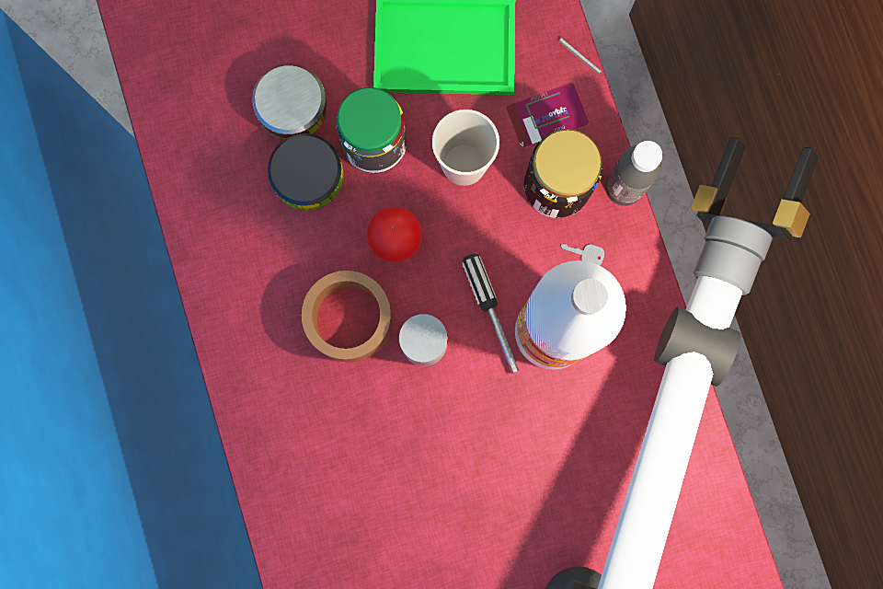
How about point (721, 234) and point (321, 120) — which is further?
point (321, 120)

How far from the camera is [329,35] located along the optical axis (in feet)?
4.121

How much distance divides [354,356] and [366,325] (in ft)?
0.207

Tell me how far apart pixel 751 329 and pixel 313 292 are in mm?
1125

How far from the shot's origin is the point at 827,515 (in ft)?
6.274

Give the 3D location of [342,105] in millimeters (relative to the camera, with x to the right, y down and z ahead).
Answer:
(-108, -206, 1138)

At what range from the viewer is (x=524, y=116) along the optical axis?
1.241 meters

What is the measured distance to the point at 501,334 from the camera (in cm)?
119.2

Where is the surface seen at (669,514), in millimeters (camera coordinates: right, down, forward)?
(216, 209, 993)

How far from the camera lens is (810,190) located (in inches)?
60.97

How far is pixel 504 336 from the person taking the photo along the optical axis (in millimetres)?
1193

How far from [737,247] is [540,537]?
15.31 inches

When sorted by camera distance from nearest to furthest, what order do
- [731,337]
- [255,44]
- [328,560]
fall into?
1. [731,337]
2. [328,560]
3. [255,44]

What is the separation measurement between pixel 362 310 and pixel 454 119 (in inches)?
9.60

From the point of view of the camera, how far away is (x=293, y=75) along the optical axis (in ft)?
3.979

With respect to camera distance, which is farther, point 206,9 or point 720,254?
point 206,9

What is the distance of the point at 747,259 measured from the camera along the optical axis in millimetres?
1075

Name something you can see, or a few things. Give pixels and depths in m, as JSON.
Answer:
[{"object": "can", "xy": [290, 100], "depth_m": 1.209}]
